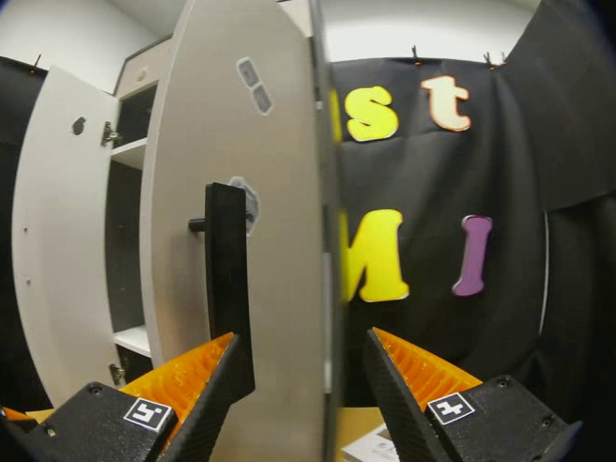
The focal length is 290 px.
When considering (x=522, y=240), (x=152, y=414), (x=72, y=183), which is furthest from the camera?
(x=522, y=240)

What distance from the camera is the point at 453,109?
86.7 cm

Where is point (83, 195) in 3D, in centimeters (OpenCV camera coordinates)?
(-46.7, -8.8, 44.3)

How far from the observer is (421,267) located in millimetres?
849

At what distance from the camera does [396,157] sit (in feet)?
2.893

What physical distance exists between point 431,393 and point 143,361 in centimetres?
76.3

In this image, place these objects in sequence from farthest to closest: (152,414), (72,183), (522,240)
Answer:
(522,240)
(72,183)
(152,414)

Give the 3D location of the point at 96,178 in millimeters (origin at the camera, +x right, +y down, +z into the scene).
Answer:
(-460, -135, 477)

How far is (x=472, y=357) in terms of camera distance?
2.641 feet

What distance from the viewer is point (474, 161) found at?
2.781 feet

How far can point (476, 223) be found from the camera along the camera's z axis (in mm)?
837

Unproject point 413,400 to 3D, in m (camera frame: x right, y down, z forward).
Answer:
(0.040, 0.069, 0.078)

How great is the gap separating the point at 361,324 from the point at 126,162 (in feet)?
2.818

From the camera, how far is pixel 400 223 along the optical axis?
0.864 meters

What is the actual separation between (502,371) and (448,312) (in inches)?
18.20

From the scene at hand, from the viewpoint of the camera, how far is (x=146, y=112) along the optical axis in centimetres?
58.8

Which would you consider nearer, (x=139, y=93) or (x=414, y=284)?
(x=139, y=93)

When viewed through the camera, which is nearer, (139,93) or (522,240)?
(139,93)

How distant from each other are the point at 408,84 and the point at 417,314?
3.112 feet

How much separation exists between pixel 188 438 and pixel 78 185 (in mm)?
601

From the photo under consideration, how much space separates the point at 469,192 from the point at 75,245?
1.123m

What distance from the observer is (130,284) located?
587mm

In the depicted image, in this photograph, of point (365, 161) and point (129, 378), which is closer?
point (129, 378)
